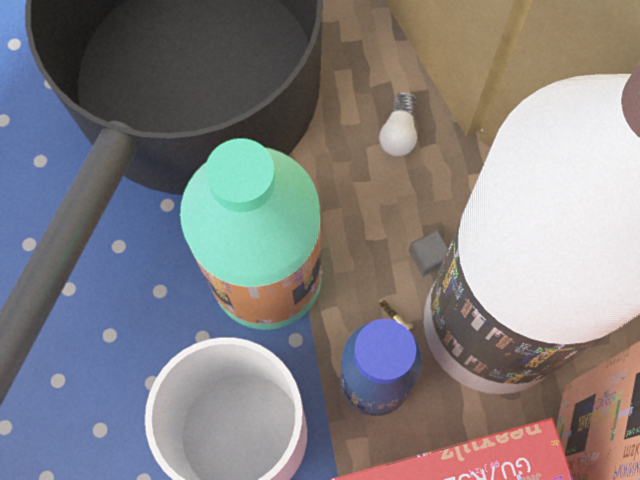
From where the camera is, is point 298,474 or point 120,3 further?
point 120,3

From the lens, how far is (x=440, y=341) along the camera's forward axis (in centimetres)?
50.1

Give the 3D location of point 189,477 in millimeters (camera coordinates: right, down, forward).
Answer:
(-68, 124, 465)

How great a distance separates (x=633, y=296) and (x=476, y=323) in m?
0.113

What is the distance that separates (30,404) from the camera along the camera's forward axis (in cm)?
53.3

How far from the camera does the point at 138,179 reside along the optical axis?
0.562 metres

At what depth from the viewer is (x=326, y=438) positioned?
1.722 feet

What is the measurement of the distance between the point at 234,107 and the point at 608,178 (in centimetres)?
34.8

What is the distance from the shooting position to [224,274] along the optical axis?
0.432 m

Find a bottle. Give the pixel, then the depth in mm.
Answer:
[255, 233], 412 mm

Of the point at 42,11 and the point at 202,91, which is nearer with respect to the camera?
the point at 42,11

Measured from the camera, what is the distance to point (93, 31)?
0.601 metres

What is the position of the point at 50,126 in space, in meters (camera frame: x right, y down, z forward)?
(-0.179, -0.075, 0.589)

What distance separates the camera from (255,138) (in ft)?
1.688

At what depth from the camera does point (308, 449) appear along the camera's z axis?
52.3 cm

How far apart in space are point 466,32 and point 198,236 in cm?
19.7

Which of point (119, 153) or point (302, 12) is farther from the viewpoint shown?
point (302, 12)

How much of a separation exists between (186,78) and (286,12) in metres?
0.083
